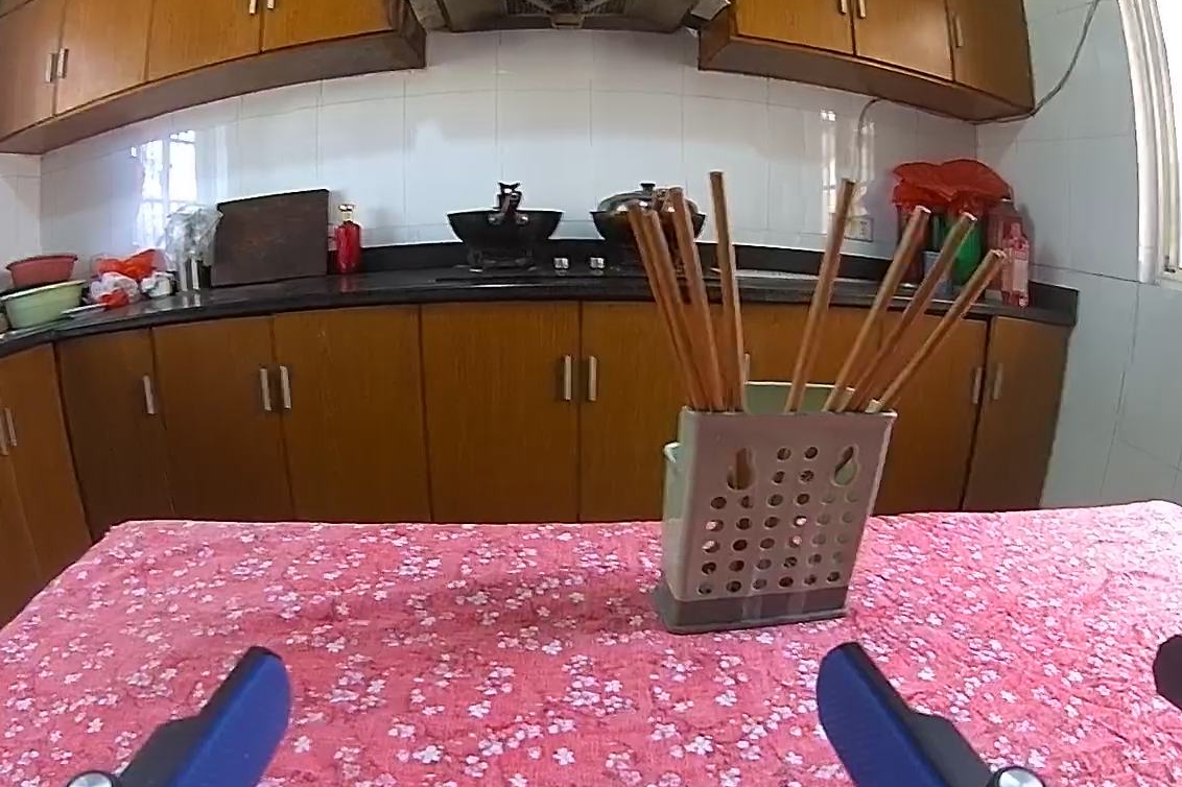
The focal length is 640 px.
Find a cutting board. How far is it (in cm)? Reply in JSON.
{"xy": [266, 236], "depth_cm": 187.6}
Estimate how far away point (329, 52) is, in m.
1.50
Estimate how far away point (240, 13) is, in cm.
134.6
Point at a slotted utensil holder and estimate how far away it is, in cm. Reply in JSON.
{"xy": [771, 495], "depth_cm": 36.5}
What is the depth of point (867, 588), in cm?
44.0
